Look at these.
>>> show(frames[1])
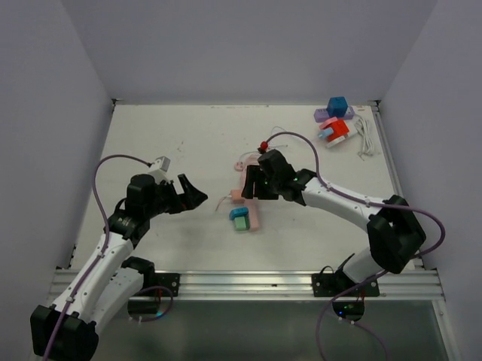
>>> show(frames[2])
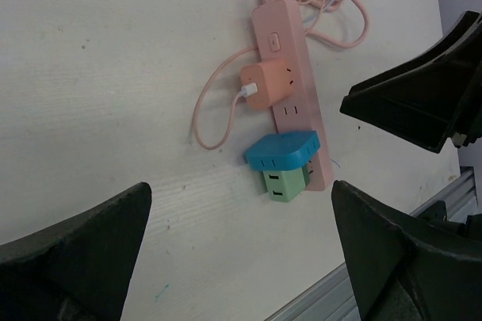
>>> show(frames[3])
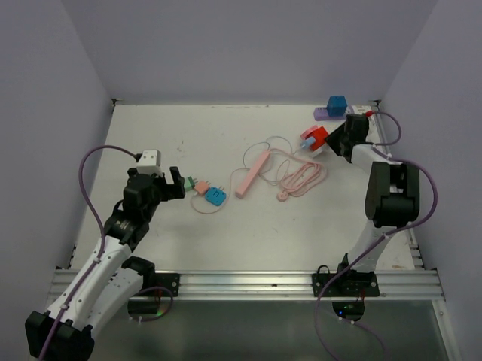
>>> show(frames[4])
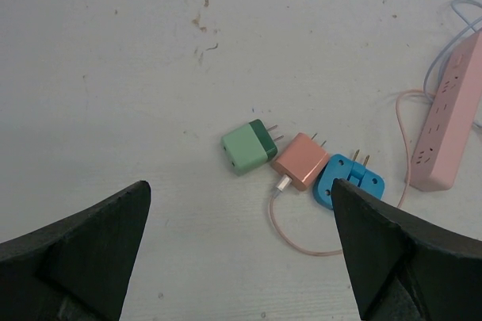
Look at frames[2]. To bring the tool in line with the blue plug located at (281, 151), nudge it right.
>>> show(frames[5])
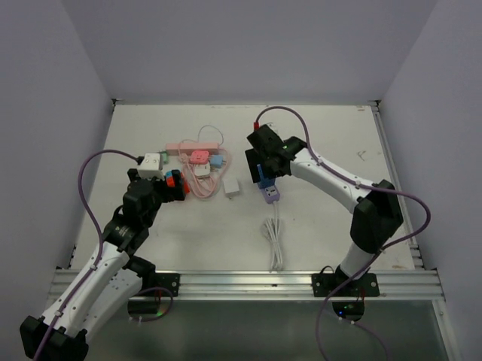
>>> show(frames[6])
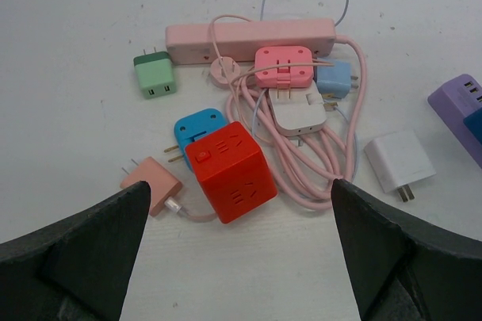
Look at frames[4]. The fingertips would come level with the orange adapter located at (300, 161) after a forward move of 99mm.
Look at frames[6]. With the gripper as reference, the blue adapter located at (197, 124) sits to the left.
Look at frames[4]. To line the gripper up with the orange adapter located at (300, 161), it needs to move 50mm right.
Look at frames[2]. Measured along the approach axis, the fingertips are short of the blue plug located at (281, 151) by 100mm.
